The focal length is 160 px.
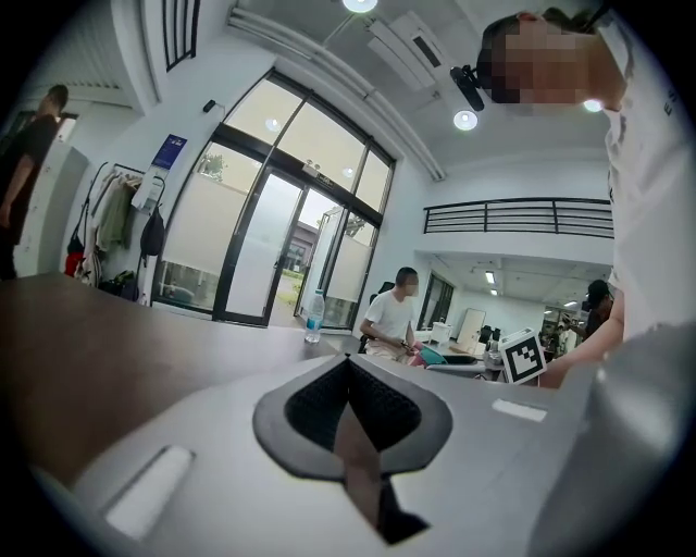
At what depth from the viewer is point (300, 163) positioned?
7.425 ft

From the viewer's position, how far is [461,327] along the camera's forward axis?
20.006ft

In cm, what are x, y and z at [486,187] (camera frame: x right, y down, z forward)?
(325.1, -206.5, 289.8)

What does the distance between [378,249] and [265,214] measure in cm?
224.2

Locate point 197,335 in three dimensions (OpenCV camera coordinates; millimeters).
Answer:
(-419, 167, 353)

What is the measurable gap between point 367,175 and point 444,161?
8.118 ft

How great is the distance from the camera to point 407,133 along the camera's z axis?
2.937 metres

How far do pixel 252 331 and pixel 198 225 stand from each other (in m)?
2.123

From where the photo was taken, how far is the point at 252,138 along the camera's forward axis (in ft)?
5.835

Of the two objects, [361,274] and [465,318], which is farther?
[465,318]

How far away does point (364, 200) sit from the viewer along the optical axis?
3259mm

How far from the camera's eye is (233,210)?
1.902 m

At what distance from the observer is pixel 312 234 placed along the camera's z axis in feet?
9.995

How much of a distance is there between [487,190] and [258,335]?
15.670 feet

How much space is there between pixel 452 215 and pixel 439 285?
2.986 m

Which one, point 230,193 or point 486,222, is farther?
point 486,222

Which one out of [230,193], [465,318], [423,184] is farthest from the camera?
[465,318]

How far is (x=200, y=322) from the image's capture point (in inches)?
16.89

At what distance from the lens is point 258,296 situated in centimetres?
227.1

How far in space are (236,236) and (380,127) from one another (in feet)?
11.589

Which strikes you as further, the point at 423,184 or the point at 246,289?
the point at 423,184

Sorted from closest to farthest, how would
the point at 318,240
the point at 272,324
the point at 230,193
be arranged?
the point at 230,193 → the point at 272,324 → the point at 318,240

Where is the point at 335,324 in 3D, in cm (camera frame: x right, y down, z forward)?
(-23.2, 96.7, 318.8)
